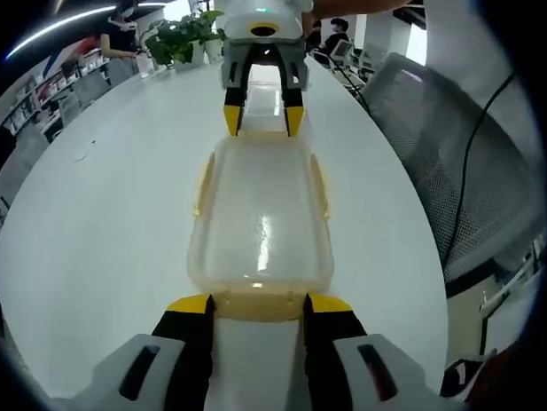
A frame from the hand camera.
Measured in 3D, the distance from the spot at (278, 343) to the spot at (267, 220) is 94 millimeters.
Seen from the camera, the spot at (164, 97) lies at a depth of 369 millimeters.
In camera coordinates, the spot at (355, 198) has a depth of 176 millimeters.
